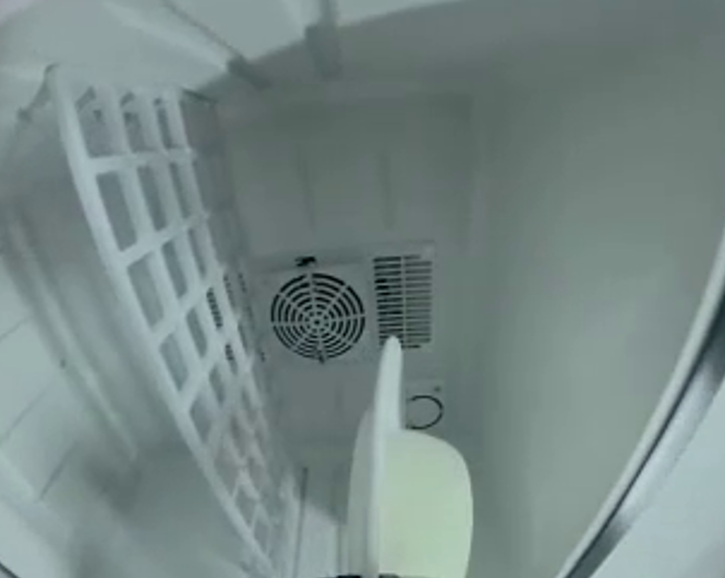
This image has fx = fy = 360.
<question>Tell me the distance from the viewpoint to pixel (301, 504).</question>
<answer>around 30.8 centimetres</answer>
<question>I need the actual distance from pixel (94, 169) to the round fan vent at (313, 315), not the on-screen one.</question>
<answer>around 20.2 centimetres</answer>
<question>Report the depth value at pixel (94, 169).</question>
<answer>around 12.2 centimetres</answer>
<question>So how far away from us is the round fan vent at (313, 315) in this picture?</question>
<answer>around 30.2 centimetres</answer>
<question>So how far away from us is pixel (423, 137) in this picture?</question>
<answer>around 26.0 centimetres</answer>
